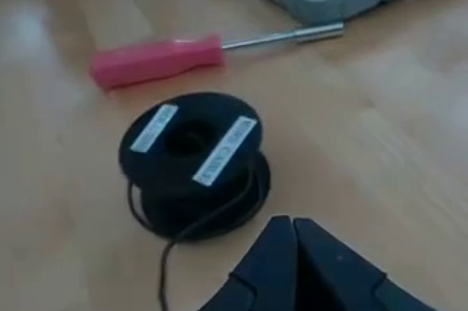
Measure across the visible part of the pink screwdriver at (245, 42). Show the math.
True size ≈ 17.1 cm
Opposite edges: (90, 73), (342, 23)
Size in the image = √((342 − 90)² + (73 − 23)²) = 257 px
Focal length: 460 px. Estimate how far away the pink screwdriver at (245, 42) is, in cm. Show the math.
Depth = focal length × true size / size in the image = 460 × 17.1 / 257 = 30.6 cm
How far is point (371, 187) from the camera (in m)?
0.216
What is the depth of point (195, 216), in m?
0.208
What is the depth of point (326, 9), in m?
0.300
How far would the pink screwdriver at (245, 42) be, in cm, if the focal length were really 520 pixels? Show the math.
Depth = focal length × true size / size in the image = 520 × 17.1 / 257 = 34.6 cm
